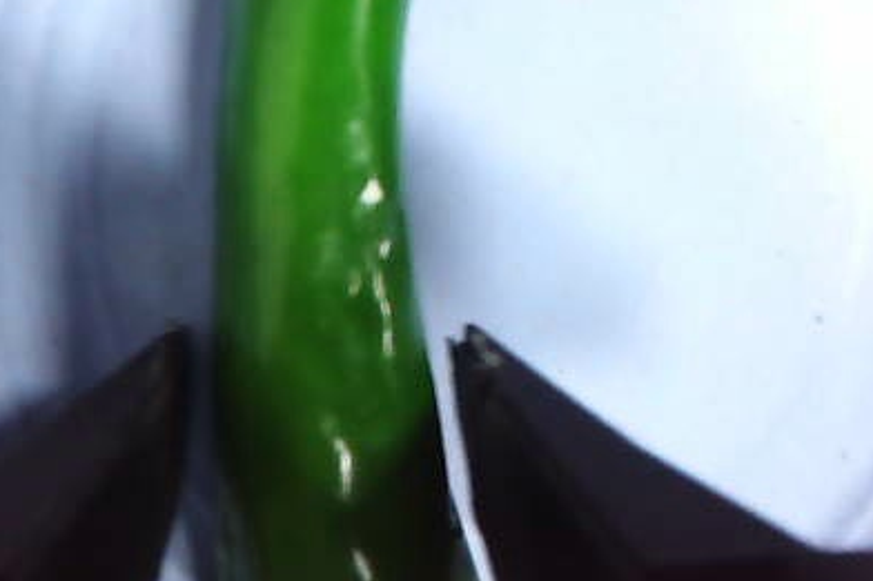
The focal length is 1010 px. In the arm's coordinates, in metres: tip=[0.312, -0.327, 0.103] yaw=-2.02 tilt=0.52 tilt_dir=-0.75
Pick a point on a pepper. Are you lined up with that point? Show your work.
Pepper: pixel (348, 579)
Going straight down, the gripper lands at: (323, 361)
Error right in the image ≈ 0.000 m
Error up in the image ≈ -0.023 m
Image right, in the arm's axes = (cos(yaw), sin(yaw)) = (cos(-2.02), sin(-2.02)) = (-0.434, -0.901)
Image up, in the arm's axes = (-sin(yaw), cos(yaw)) = (0.901, -0.434)
Move = error right × image right + error up × image up = 0.000 × (-0.434, -0.901) + (-0.023) × (0.901, -0.434) = (-0.021, 0.010) m
Target = tip + move = (0.312, -0.327) + (-0.021, 0.010) = (0.291, -0.317) m
Distance to move = √((-0.021)² + 0.010²) = 0.023 m
Lined up (within 0.02 m)? 0.023 ≥ 0.02, so no
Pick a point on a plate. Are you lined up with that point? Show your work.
Plate: pixel (711, 112)
Going straight down, the gripper lands at: (323, 361)
Error right in the image ≈ 0.069 m
Error up in the image ≈ 0.039 m
Image right, in the arm's axes = (cos(yaw), sin(yaw)) = (cos(-2.02), sin(-2.02)) = (-0.434, -0.901)
Image up, in the arm's axes = (-sin(yaw), cos(yaw)) = (0.901, -0.434)
Move = error right × image right + error up × image up = 0.069 × (-0.434, -0.901) + 0.039 × (0.901, -0.434) = (0.005, -0.079) m
Target = tip + move = (0.312, -0.327) + (0.005, -0.079) = (0.317, -0.406) m
Distance to move = √(0.005² + (-0.079)²) = 0.079 m
Lined up (within 0.02 m)? 0.079 ≥ 0.02, so no
